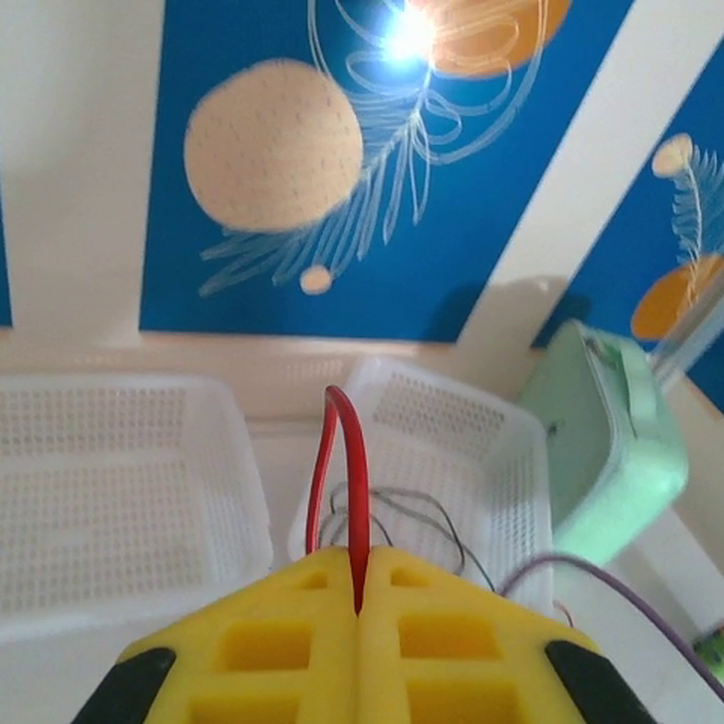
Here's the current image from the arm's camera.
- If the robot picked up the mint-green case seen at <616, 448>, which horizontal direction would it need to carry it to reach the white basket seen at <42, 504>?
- left
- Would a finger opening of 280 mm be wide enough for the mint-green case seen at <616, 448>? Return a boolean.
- true
